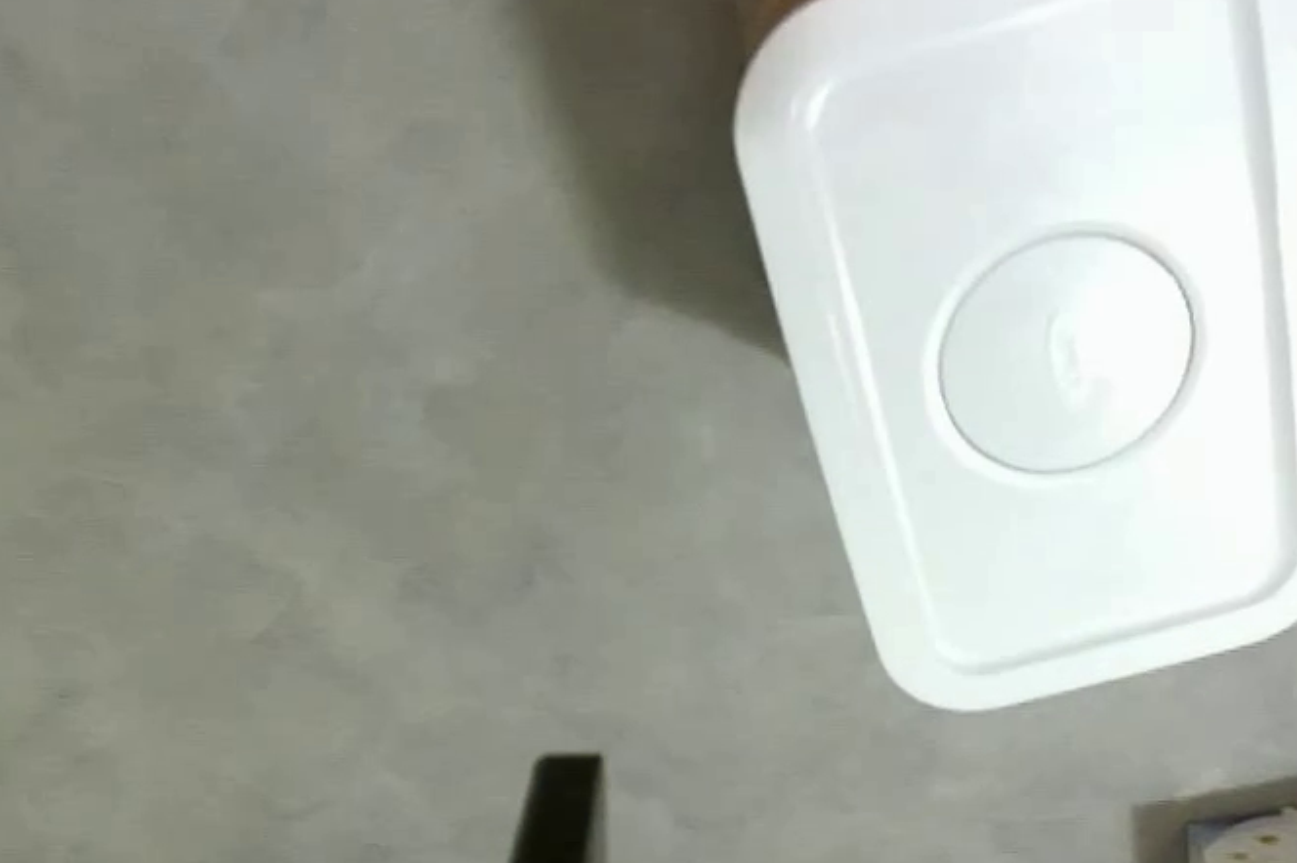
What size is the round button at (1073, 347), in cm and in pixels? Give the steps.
Physical size ~ 5.1 cm
Edge pixels: (956, 425), (1176, 279)
Apparent size = sqrt((1176 - 956)**2 + (425 - 279)**2) = 264 px
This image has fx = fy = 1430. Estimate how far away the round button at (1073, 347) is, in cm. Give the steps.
Depth = focal length * physical size / apparent size = 1430 * 5.1 / 264 = 27.6 cm
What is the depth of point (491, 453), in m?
0.472
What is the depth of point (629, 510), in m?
0.487
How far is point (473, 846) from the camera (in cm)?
57.0
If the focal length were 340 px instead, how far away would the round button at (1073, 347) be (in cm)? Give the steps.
Depth = focal length * physical size / apparent size = 340 * 5.1 / 264 = 6.6 cm
